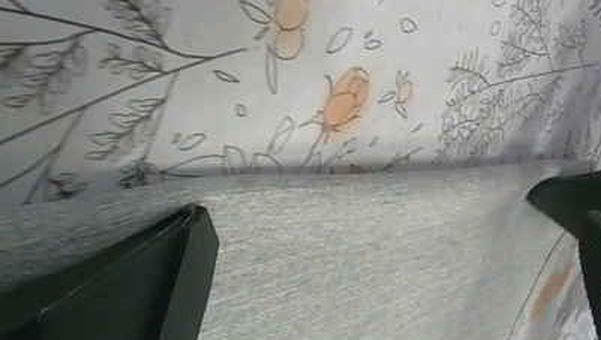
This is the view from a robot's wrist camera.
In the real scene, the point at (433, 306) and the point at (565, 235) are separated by 19.5 cm, point to point.
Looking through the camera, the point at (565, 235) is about 44.6 cm away.
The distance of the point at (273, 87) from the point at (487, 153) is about 14.7 cm.
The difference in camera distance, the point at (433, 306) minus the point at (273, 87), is 14.2 cm.
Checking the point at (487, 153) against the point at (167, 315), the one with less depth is the point at (167, 315).
